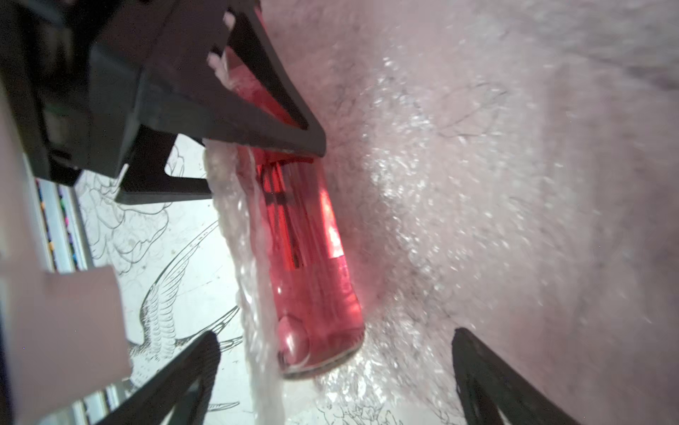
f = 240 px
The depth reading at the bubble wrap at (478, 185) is 13.6 centimeters.
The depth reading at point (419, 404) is 14.0 centimeters.
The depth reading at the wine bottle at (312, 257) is 11.5 centimeters.
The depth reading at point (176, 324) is 19.3 centimeters.
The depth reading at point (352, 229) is 15.5 centimeters.
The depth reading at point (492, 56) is 13.7 centimeters.
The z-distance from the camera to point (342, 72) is 16.2 centimeters.
